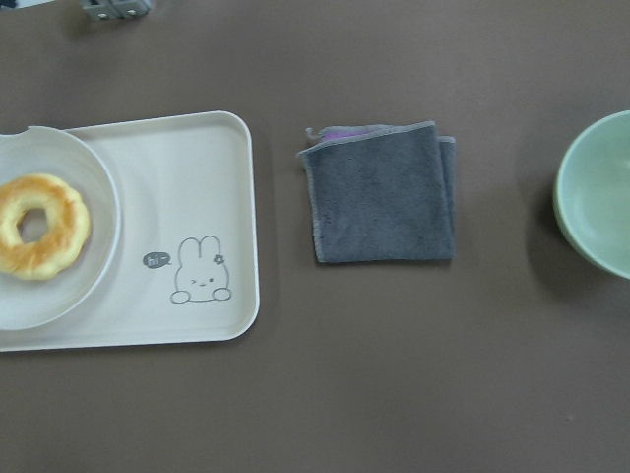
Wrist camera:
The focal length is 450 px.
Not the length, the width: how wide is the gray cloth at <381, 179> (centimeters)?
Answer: approximately 13.1 cm
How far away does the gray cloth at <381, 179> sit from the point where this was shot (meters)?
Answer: approximately 0.419 m
